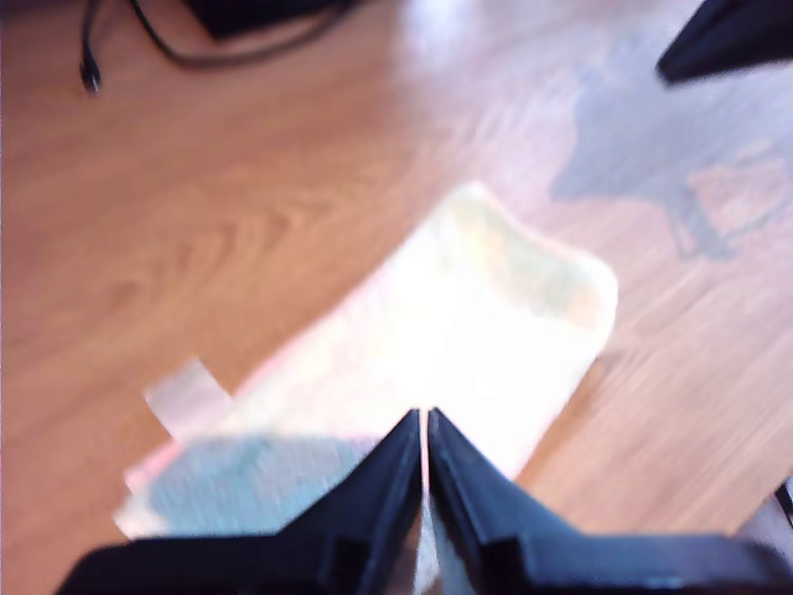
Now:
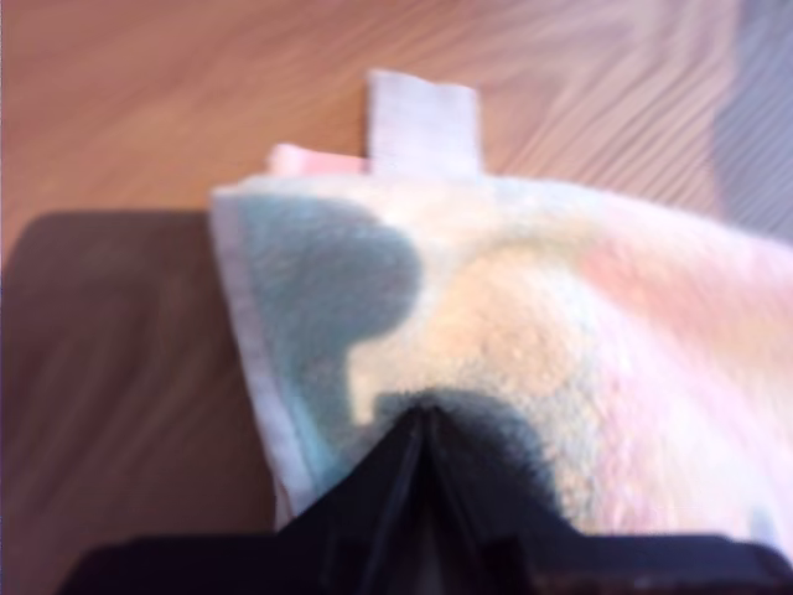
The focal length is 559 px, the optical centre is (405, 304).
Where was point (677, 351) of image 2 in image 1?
[457, 252]
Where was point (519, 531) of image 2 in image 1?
on the gripper
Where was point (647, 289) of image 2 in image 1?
[444, 229]
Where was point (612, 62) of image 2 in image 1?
[439, 149]
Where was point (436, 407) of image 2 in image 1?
moved
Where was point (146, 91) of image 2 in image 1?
[235, 167]
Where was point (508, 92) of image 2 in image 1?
[389, 162]
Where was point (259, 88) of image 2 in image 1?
[280, 164]
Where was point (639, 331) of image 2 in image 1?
[440, 244]
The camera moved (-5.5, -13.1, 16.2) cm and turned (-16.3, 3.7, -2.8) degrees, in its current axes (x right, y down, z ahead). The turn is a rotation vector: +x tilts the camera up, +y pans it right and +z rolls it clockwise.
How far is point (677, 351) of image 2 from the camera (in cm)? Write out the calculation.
Same point in image 1: (457, 252)
Lens distortion: small
Without the rotation = (457, 252) rotated by (16.3, -3.7, 2.8) degrees = (430, 85)
Shift in y = 85 − 351 = -266 px
Pixels from centre = 85 − 304 = -219 px
Depth = (focal length × move down − pixels from centre × move ahead) ÷ shift = (559 × (-13.1) − (-219) × 16.2) ÷ (-266) = (-7322.9 − (-3547.8)) ÷ (-266) = -3775.1 ÷ (-266) = 14.2 cm
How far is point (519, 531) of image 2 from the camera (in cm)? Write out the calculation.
Same point in image 1: it moves with the camera, so can't triangulate
Depth by eye ≈ 7.9 cm
